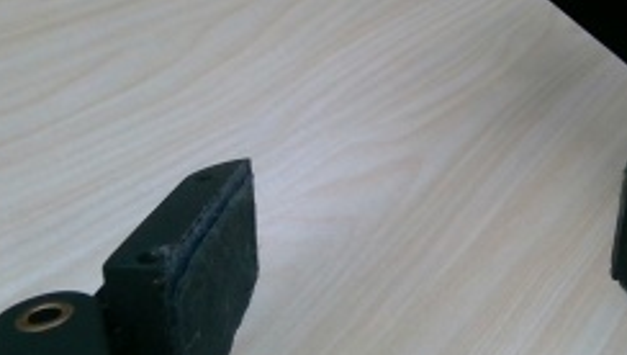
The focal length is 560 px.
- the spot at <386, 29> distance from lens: 348 millimetres
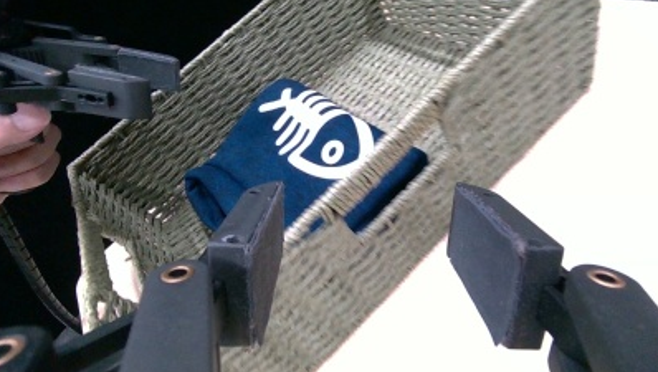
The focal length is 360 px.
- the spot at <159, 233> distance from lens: 399 millimetres
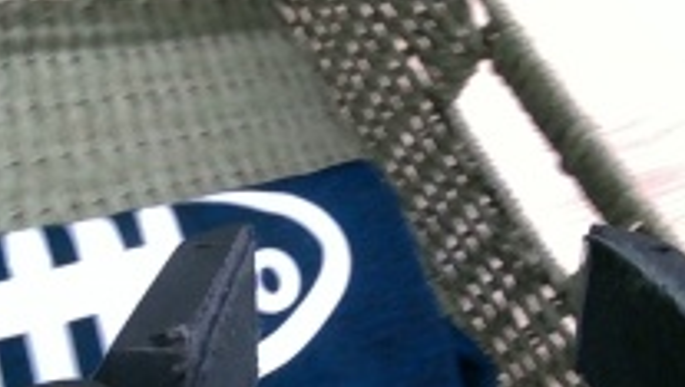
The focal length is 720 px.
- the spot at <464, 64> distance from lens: 265 millimetres
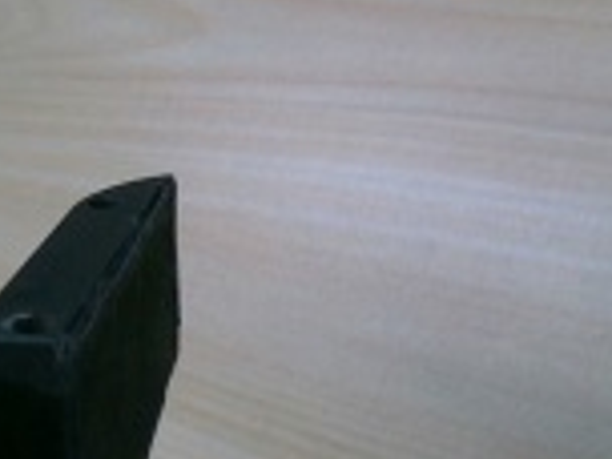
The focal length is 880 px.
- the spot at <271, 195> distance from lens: 192 millimetres
